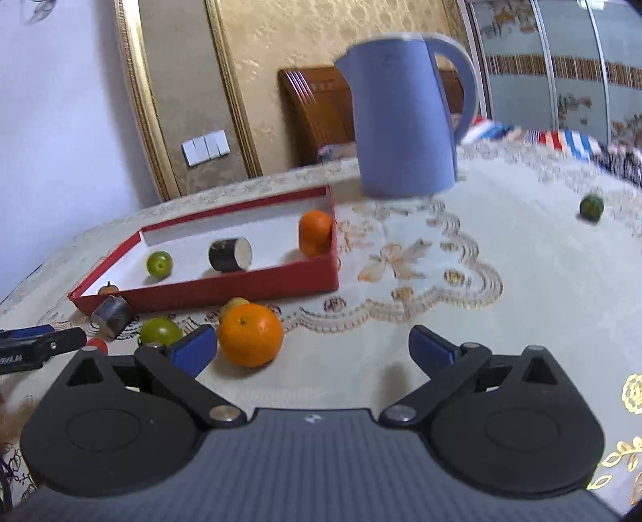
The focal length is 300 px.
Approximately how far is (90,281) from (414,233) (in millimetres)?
411

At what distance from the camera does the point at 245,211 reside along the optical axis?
0.418 m

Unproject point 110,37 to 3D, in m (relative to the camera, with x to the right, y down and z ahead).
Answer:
(-0.783, -0.841, 0.718)

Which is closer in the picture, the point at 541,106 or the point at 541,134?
the point at 541,134

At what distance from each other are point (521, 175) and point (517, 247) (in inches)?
9.85

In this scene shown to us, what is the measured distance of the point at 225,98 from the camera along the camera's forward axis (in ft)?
3.363

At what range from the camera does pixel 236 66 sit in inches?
41.35

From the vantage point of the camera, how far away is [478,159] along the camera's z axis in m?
0.509

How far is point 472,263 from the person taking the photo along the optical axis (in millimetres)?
235

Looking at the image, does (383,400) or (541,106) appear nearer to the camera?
(383,400)

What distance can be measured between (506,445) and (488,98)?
12.546ft

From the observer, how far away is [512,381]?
0.195ft

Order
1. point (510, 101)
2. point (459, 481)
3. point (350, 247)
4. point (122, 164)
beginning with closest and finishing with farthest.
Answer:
point (459, 481)
point (350, 247)
point (122, 164)
point (510, 101)

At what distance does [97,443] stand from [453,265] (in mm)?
261

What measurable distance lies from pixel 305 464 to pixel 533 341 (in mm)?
177

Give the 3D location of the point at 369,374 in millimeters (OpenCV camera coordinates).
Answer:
(34, 71, 166)

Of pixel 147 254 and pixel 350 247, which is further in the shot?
pixel 147 254

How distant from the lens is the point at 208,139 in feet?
3.365

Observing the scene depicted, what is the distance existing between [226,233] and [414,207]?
0.846 ft

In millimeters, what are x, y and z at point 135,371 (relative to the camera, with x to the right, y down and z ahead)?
(-54, 36, 75)

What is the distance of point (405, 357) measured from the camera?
169 millimetres

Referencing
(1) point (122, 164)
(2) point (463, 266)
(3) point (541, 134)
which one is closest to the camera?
(2) point (463, 266)

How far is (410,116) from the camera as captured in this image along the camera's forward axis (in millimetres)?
355
